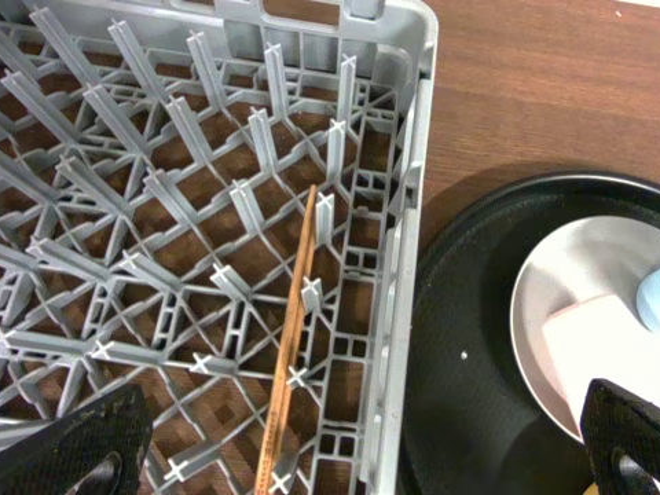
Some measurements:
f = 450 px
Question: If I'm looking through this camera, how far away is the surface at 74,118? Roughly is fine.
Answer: Around 386 millimeters.

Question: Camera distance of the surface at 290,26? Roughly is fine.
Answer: Around 357 millimeters.

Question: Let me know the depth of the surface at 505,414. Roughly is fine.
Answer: Around 324 millimeters.

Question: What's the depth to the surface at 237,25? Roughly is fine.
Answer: Around 370 millimeters.

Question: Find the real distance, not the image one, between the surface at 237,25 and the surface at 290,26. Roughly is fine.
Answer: Around 46 millimeters.

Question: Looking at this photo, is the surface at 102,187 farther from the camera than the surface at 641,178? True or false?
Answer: False.

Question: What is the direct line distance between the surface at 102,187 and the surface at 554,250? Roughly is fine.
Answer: Around 346 millimeters.

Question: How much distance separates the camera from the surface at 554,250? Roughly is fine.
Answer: Around 351 millimeters.

